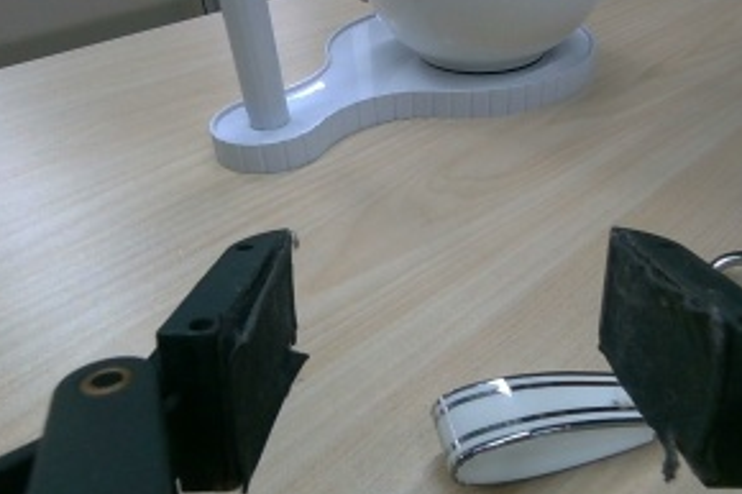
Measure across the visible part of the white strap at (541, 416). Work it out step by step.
True span ≈ 2.3 cm
Edge pixels: (531, 374), (555, 471)
Apparent span = √((555 − 531)² + (471 − 374)²) = 100 px
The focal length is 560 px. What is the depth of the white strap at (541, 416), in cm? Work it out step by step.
Distance from the camera = focal length × true span ÷ apparent span = 560 × 2.3 ÷ 100 = 12.9 cm
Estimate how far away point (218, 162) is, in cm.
26.7
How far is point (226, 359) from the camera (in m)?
0.069
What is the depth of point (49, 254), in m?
0.216
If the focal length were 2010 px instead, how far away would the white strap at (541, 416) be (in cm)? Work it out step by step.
Distance from the camera = focal length × true span ÷ apparent span = 2010 × 2.3 ÷ 100 = 46.2 cm
